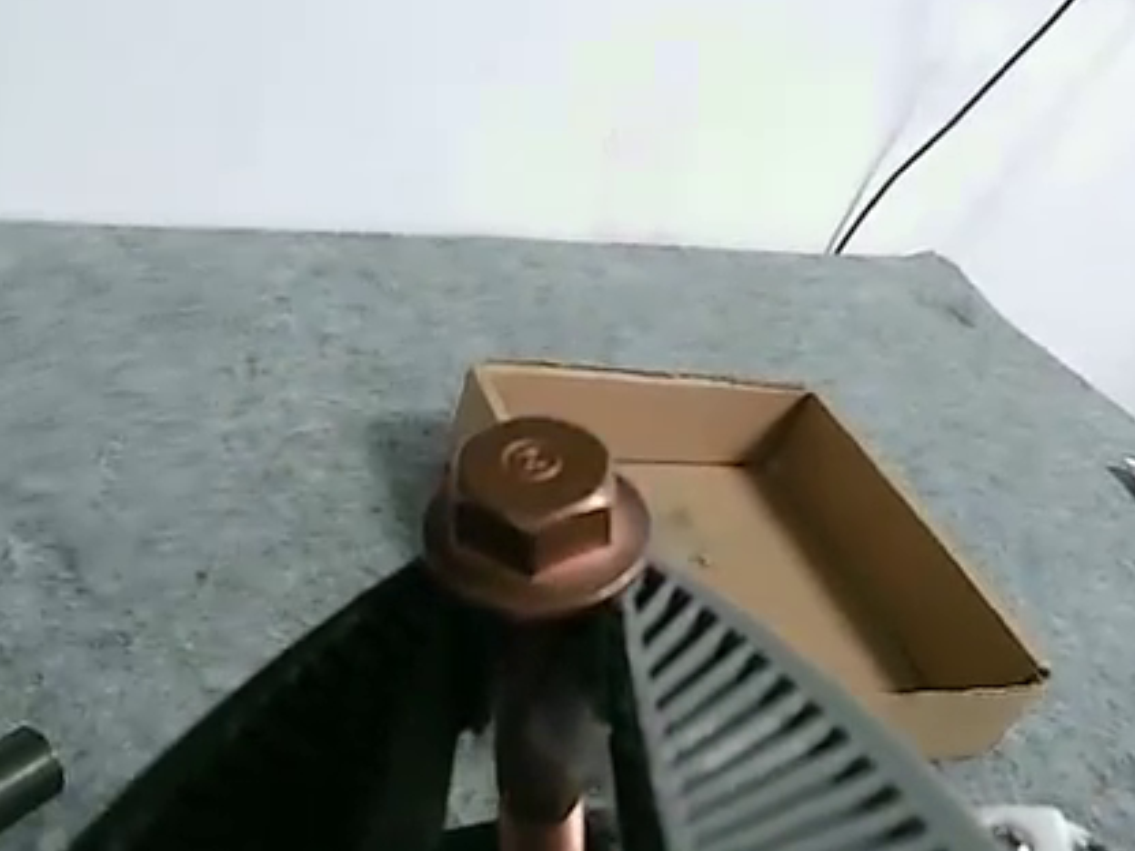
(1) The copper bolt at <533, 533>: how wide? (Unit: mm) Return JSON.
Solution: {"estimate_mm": 20}
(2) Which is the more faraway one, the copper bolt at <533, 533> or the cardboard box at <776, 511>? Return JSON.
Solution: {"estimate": "cardboard box"}
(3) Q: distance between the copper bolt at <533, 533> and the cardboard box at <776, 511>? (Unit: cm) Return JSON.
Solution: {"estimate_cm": 38.3}
